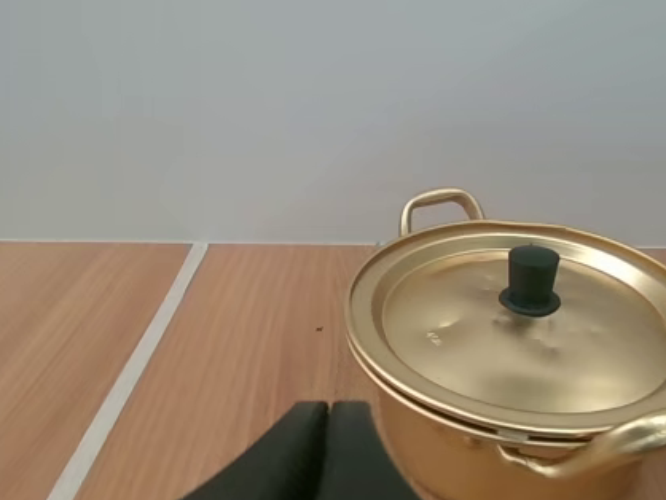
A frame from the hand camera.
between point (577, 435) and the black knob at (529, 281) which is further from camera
The more distant is the black knob at (529, 281).

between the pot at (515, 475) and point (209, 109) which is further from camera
The more distant is point (209, 109).

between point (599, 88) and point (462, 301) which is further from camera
The more distant is point (599, 88).

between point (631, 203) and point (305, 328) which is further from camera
The more distant is point (631, 203).

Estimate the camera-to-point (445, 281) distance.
The depth is 305 mm.

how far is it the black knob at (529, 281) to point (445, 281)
Somewhere around 51 mm.

